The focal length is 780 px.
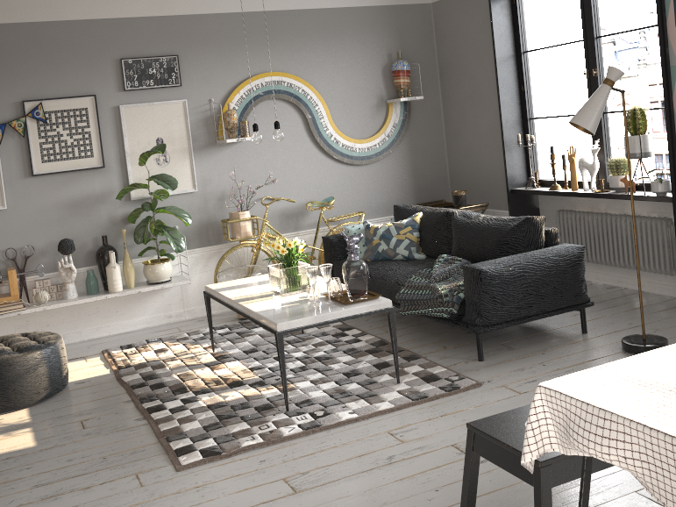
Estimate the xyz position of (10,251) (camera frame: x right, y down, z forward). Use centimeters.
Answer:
(-261, -1, 611)

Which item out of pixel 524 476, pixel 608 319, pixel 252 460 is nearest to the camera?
pixel 524 476

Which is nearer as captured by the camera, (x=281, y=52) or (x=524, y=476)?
(x=524, y=476)

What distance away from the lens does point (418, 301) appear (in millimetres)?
5222

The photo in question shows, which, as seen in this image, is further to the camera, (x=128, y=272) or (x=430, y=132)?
(x=430, y=132)

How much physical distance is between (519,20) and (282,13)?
2.11 meters

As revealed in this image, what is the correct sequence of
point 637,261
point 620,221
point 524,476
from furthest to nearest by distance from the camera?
point 620,221 → point 637,261 → point 524,476

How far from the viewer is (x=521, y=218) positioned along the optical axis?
17.4 feet

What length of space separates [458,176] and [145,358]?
360cm

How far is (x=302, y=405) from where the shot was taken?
14.4 ft

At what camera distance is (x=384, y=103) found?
7408mm

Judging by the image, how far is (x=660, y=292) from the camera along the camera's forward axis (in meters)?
6.00

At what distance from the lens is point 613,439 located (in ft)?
6.34

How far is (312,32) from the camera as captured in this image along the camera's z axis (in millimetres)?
7012

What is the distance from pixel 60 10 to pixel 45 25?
18 centimetres

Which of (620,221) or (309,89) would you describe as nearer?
(620,221)

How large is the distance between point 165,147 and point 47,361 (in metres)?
2.00

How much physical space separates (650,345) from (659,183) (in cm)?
131

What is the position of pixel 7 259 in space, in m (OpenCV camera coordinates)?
(-2.63, 0.05, 6.11)

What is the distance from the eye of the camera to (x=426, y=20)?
7.51 metres

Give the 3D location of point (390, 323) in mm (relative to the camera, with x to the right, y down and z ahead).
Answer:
(300, 394, 4532)

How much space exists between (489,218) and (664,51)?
5.29ft

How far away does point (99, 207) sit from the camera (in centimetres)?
637
